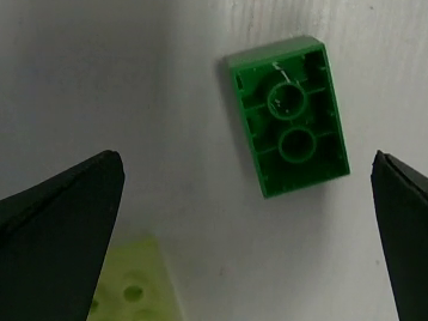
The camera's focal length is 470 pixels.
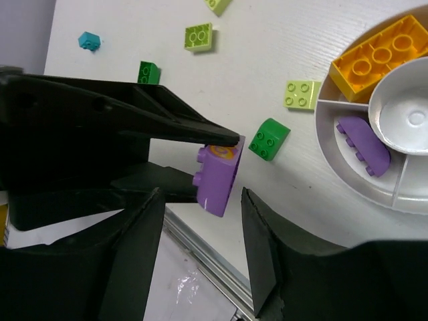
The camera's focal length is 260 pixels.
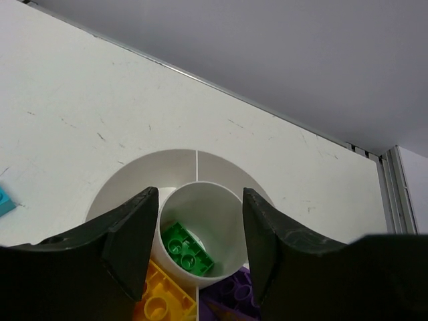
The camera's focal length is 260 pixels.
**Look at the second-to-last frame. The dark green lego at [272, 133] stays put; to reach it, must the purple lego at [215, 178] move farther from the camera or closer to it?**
farther

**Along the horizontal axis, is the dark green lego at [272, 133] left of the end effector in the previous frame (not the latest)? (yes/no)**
no

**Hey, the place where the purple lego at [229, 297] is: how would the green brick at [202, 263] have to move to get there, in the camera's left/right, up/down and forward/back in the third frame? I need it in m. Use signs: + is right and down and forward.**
[0.018, 0.020, -0.008]

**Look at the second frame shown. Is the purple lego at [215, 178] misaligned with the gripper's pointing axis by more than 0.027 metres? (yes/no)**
no

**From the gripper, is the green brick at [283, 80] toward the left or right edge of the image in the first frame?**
right

